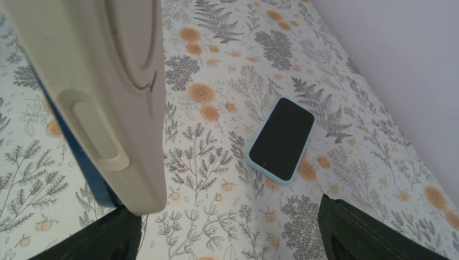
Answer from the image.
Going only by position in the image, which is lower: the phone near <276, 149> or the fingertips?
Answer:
The fingertips are lower in the image.
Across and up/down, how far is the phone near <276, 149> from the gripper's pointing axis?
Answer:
It's 6.0 cm to the right and 10.1 cm down.
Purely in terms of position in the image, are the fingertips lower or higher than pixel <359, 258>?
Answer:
In the image, the fingertips appear higher than pixel <359, 258>.
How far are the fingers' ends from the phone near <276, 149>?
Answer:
Looks like 26.1 cm.
